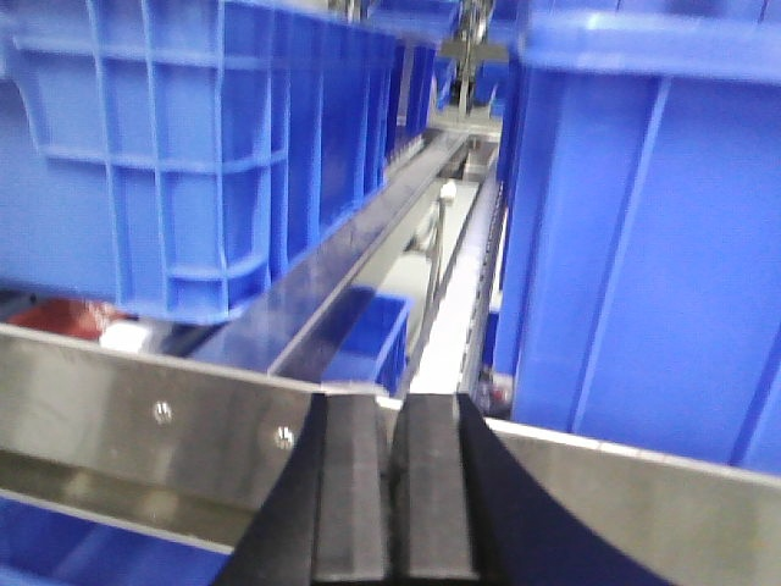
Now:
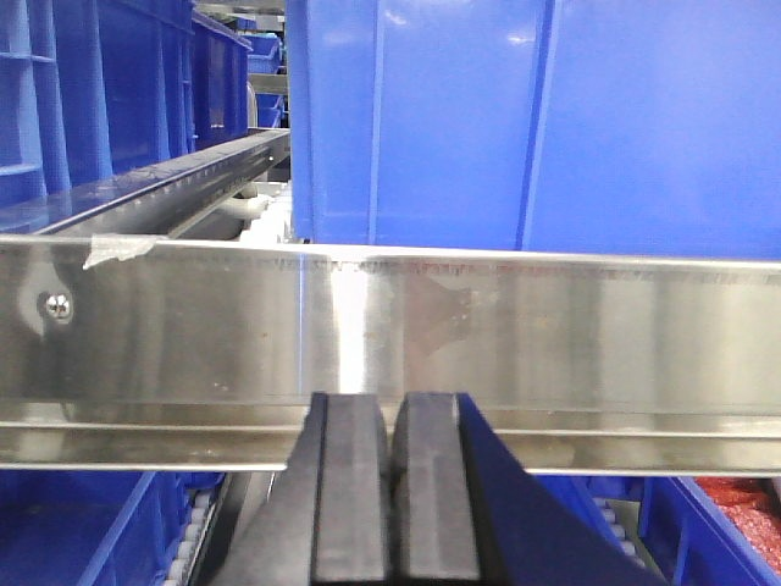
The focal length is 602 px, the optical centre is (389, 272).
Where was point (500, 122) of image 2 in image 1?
[750, 310]
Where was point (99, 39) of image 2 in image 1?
[321, 111]
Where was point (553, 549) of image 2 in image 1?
on the gripper
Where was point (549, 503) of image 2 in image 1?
on the gripper
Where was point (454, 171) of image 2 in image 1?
[684, 349]
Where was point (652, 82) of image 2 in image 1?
out of view
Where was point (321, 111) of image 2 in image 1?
[547, 275]
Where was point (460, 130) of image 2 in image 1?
[700, 311]
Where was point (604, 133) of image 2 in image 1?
out of view
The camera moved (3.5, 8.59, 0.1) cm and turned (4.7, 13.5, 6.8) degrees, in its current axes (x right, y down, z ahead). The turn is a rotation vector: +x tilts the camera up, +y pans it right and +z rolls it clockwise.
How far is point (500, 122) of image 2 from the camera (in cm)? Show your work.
Same point in image 1: (750, 310)
Lens distortion: small
Corrected for the turn = (750, 310) rotated by (-4.7, -13.5, -6.8) degrees = (584, 322)
Parallax in y = 322 − 122 = 200 px
Pixels from centre = 322 − 272 = 50 px
Depth = (focal length × move down − pixels from centre × move ahead) / parallax = (602 × 8.59 − 50 × 0.1) / 200 = (5171.18 − 5) / 200 = 5166.18 / 200 = 25.8 cm
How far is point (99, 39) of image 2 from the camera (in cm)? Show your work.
Same point in image 1: (321, 111)
Lens distortion: small
Corrected for the turn = (321, 111) rotated by (-4.7, -13.5, -6.8) degrees = (157, 173)
Parallax in y = 173 − 39 = 134 px
Pixels from centre = 173 − 272 = -99 px
Depth = (focal length × move down − pixels from centre × move ahead) / parallax = (602 × 8.59 − (-99) × 0.1) / 134 = (5171.18 − (-9.9)) / 134 = 5181.08 / 134 = 38.7 cm
